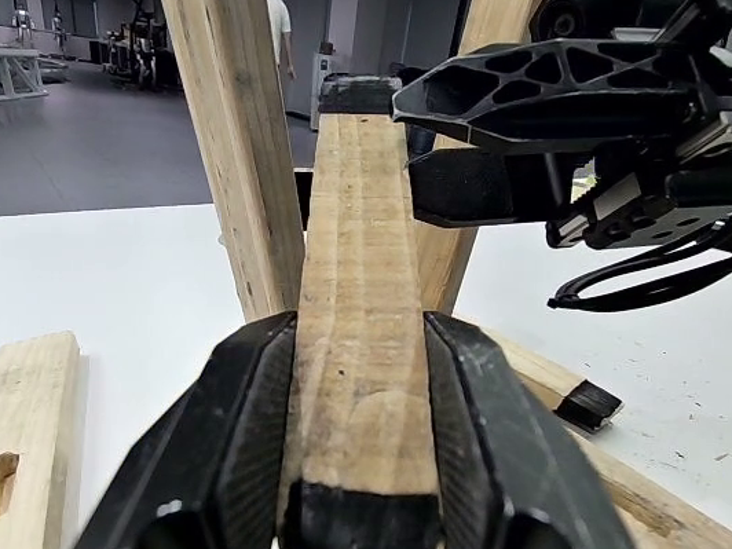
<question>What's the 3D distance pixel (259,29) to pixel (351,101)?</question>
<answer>approx. 0.05 meters</answer>
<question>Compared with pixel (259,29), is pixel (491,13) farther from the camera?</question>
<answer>yes</answer>
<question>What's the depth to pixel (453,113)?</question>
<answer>approx. 0.13 meters</answer>
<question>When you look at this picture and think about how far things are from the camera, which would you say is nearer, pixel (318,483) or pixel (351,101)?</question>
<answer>pixel (318,483)</answer>
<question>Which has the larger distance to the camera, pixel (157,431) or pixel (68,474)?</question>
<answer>pixel (68,474)</answer>
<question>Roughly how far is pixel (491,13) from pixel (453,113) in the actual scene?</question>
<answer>approx. 0.09 meters</answer>
